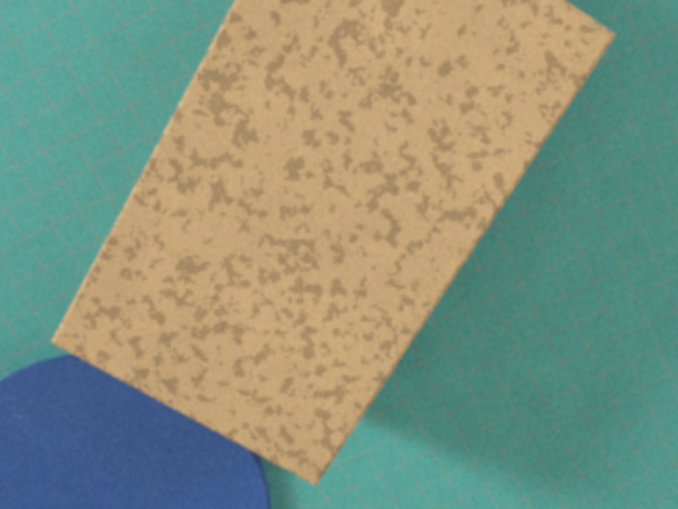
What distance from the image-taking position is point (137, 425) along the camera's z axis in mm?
211

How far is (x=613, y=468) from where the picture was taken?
0.679 feet

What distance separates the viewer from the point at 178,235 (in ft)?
0.52

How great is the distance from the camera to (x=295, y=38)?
14.7 centimetres

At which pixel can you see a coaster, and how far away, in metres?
(99, 507), 0.218 metres

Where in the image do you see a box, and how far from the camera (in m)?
(328, 167), 0.153 m

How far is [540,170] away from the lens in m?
0.19

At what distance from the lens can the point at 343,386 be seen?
0.539 feet

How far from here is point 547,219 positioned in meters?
0.19
